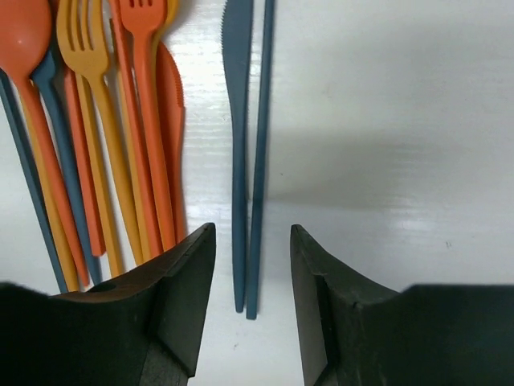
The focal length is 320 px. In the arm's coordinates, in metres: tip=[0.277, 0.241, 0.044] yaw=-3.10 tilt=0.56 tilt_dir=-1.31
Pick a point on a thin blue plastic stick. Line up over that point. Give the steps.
Thin blue plastic stick: at (10, 102)
Where the gripper would land: (261, 207)
Offset right in the picture ≈ -0.138 m
Offset up in the picture ≈ 0.057 m
Picture right, in the arm's axes = (cos(yaw), sin(yaw)) = (cos(-3.10), sin(-3.10)) = (-0.999, -0.042)
Picture up, in the arm's axes = (-sin(yaw), cos(yaw)) = (0.042, -0.999)
Move = offset right × picture right + offset up × picture up = -0.138 × (-0.999, -0.042) + 0.057 × (0.042, -0.999) = (0.140, -0.051) m
Goal = tip + move = (0.277, 0.241) + (0.140, -0.051) = (0.417, 0.190) m
Distance to move = √(0.140² + (-0.051)²) = 0.149 m
Lined up before the move (within 0.02 m)? 0.149 ≥ 0.02, so no
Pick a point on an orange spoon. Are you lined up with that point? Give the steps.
Orange spoon: at (26, 20)
Where the gripper would land: (261, 207)
Offset right in the picture ≈ -0.105 m
Offset up in the picture ≈ 0.093 m
Picture right, in the arm's axes = (cos(yaw), sin(yaw)) = (cos(-3.10), sin(-3.10)) = (-0.999, -0.042)
Picture up, in the arm's axes = (-sin(yaw), cos(yaw)) = (0.042, -0.999)
Move = offset right × picture right + offset up × picture up = -0.105 × (-0.999, -0.042) + 0.093 × (0.042, -0.999) = (0.109, -0.088) m
Goal = tip + move = (0.277, 0.241) + (0.109, -0.088) = (0.386, 0.153) m
Distance to move = √(0.109² + (-0.088)²) = 0.140 m
Lined up (within 0.02 m)? 0.140 ≥ 0.02, so no
